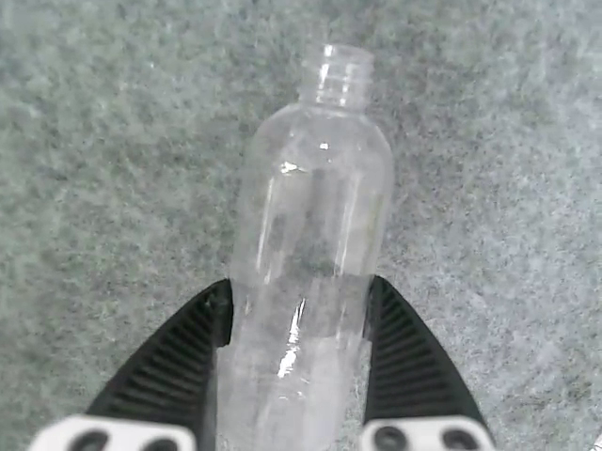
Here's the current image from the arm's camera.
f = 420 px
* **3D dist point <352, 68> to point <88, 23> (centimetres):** 8
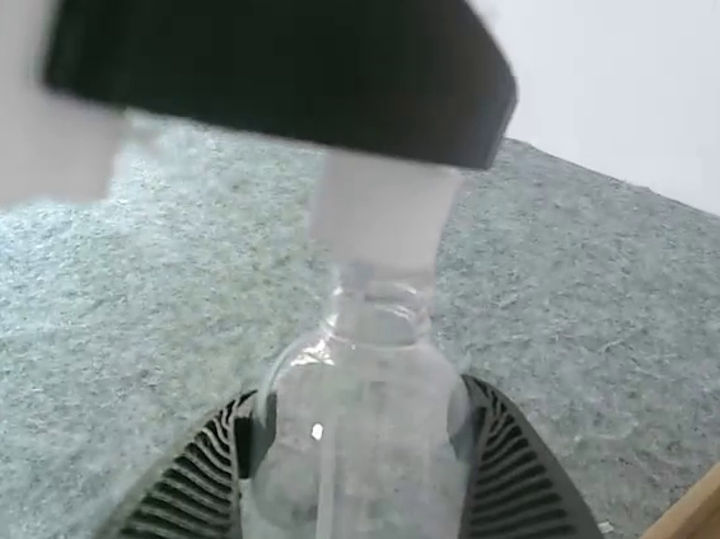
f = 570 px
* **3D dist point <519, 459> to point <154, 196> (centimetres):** 34
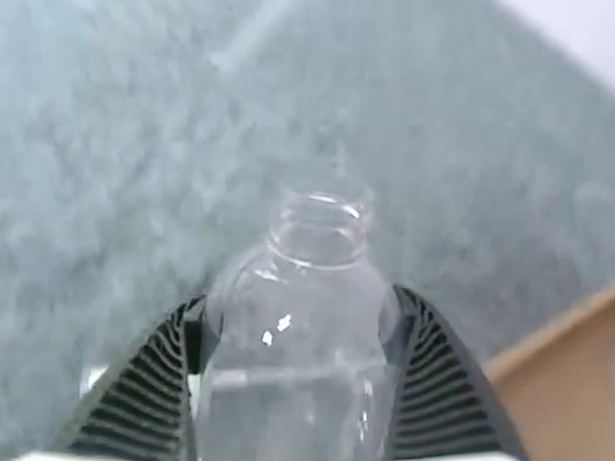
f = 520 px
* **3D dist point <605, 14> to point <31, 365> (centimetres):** 47
